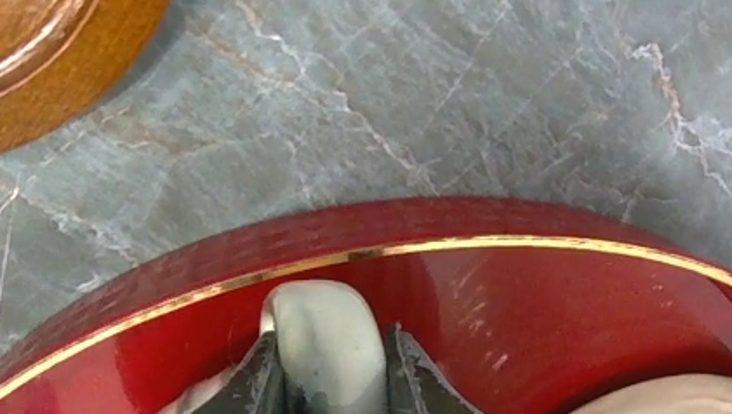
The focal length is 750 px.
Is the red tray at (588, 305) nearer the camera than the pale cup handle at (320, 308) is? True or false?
false
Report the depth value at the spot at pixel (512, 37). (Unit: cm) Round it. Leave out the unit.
16
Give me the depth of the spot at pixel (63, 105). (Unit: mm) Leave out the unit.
133
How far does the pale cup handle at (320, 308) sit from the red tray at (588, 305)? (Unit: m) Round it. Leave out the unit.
0.09
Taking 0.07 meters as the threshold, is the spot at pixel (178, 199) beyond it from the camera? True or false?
true
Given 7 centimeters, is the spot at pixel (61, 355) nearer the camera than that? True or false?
false
